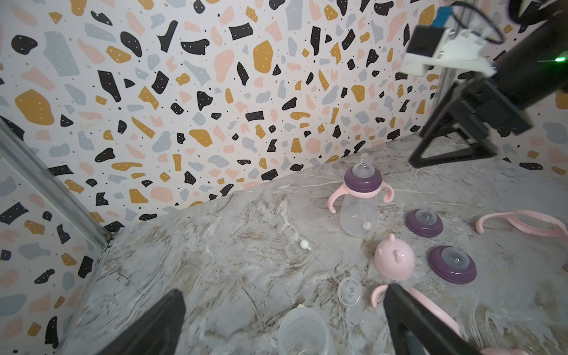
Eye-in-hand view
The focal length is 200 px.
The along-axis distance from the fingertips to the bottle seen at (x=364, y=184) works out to 10 in.
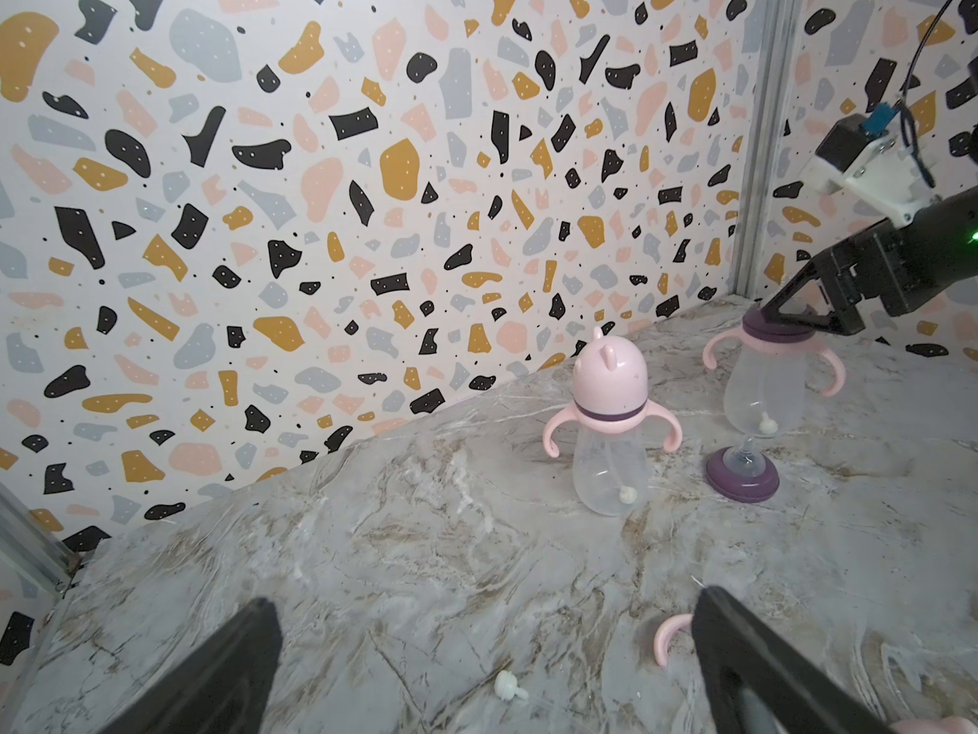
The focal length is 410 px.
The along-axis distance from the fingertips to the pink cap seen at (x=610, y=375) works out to 10 in.
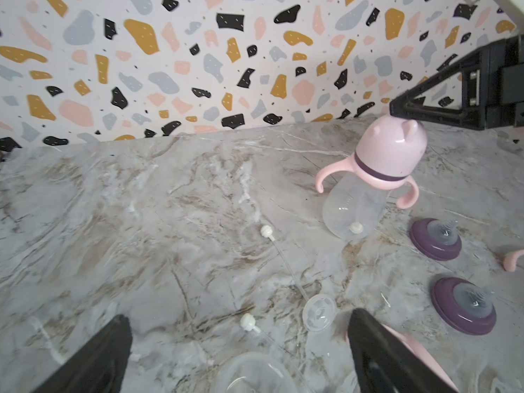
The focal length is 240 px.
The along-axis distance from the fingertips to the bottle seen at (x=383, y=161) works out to 7 in.
